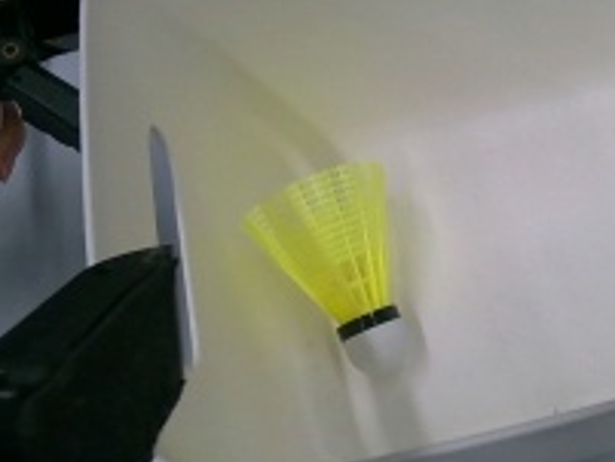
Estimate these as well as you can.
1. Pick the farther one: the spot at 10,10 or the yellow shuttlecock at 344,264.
the yellow shuttlecock at 344,264
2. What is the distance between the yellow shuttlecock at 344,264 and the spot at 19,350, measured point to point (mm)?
199 mm
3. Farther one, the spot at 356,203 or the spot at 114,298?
the spot at 356,203
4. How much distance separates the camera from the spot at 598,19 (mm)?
288 mm
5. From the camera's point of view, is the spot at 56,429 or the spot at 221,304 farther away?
the spot at 221,304
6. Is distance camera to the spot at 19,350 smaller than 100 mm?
yep
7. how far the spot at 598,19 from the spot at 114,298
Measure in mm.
278 mm
